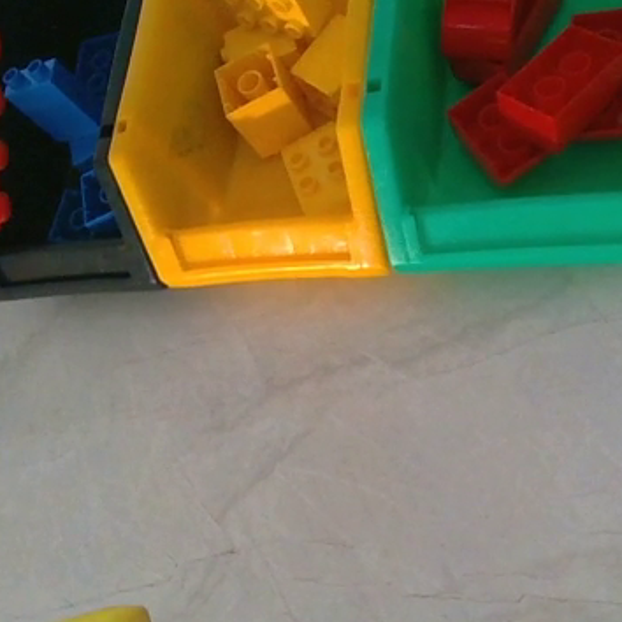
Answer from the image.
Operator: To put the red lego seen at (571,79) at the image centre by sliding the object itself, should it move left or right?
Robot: left
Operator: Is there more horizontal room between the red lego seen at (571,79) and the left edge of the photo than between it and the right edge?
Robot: yes
